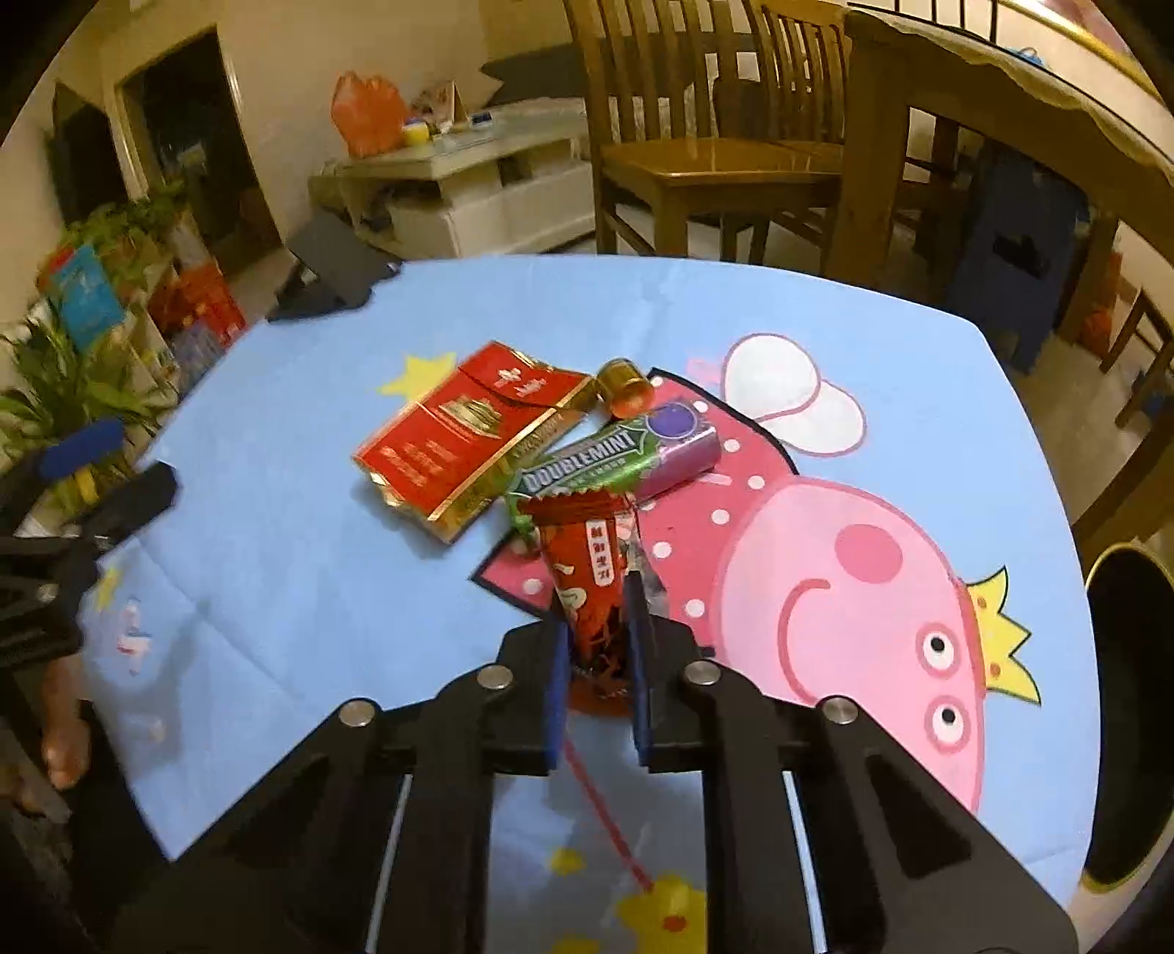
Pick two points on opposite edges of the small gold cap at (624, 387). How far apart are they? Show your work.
True size ~ 2.2 cm
Endpoints: (601, 399), (645, 377)
Size in the image = sqrt((645 - 601)**2 + (399 - 377)**2) = 49 px
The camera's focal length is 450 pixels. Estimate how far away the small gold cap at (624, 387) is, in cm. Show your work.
Depth = focal length * true size / size in the image = 450 * 2.2 / 49 = 20.2 cm
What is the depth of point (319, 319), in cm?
31.7
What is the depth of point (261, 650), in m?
0.141
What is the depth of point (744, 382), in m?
0.202
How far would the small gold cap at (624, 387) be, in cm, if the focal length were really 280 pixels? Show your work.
Depth = focal length * true size / size in the image = 280 * 2.2 / 49 = 12.6 cm
